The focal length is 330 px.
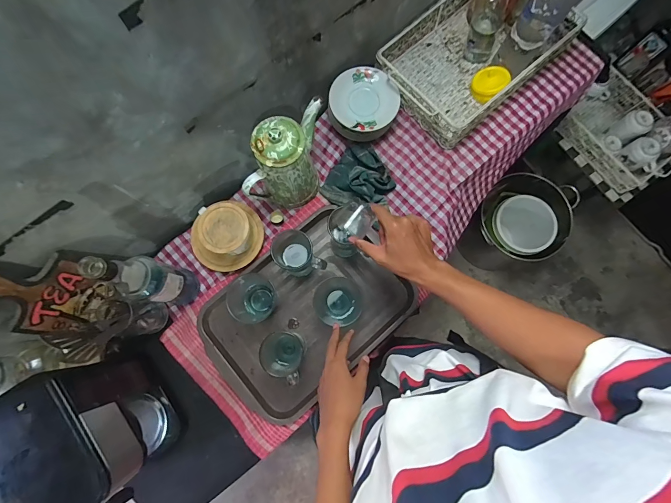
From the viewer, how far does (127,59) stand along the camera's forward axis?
1.299 ft

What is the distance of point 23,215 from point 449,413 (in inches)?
24.24

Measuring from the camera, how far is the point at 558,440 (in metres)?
0.26

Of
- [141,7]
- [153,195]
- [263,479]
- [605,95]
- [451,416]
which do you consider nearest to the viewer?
[451,416]

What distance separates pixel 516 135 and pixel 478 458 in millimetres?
722

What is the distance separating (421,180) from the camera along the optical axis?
29.05 inches

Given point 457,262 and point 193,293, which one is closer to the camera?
point 193,293

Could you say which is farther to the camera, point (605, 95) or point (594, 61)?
point (605, 95)

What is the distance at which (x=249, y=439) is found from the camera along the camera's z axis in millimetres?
664

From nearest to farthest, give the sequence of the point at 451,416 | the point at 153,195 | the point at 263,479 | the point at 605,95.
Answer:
the point at 451,416
the point at 153,195
the point at 605,95
the point at 263,479

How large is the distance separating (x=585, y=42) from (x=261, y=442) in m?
1.18

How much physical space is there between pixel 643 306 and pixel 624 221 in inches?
15.36

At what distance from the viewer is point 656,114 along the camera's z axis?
3.572ft

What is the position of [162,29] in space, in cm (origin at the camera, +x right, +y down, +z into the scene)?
(-21.0, -27.0, 39.9)

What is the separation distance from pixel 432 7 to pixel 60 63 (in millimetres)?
755

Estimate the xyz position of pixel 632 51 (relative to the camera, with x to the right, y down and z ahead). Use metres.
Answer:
(1.009, -0.681, 1.116)

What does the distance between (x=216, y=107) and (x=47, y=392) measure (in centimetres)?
49.0

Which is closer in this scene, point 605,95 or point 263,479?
point 605,95

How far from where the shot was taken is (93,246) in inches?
24.50

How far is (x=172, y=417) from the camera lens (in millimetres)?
646

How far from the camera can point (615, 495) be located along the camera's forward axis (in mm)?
189

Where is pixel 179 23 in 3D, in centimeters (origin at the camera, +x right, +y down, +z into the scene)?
(-19.3, -28.2, 40.6)

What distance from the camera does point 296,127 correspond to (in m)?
0.59
